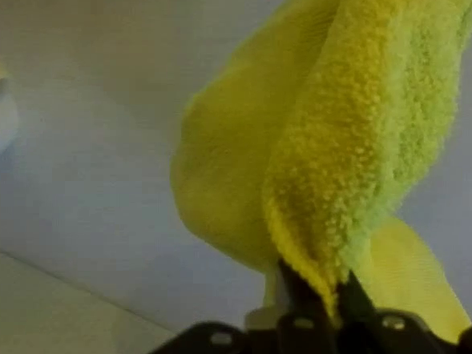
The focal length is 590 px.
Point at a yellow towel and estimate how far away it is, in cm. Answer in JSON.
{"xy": [318, 123], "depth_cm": 14.4}
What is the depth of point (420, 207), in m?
0.37
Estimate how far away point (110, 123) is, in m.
0.41
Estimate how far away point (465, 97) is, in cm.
34.2
